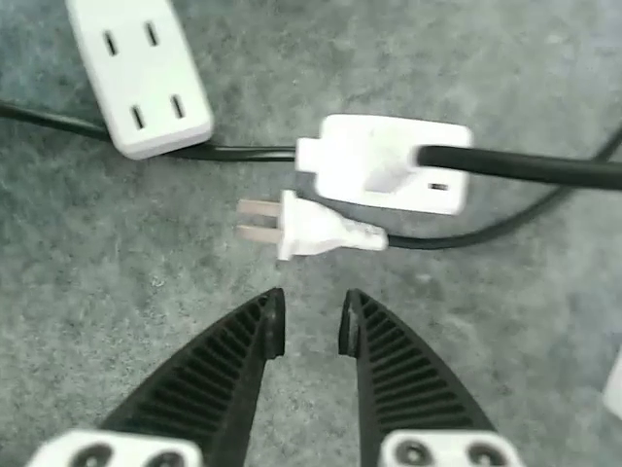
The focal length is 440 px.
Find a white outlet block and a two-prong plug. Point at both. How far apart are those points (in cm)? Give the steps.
White outlet block: at (147, 73), depth ≈ 12.9 cm
Two-prong plug: at (316, 231), depth ≈ 14.7 cm
Offset in the image plane ≈ 6.8 cm
Depth offset = 14.7 - 12.9 = 1.8 cm
Total distance = sqrt(offset in the image plane^2 + depth offset^2) = sqrt(6.8^2 + 1.8^2) = 7.0 cm
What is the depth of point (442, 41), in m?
0.158
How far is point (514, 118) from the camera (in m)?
0.166
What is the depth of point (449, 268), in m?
0.172
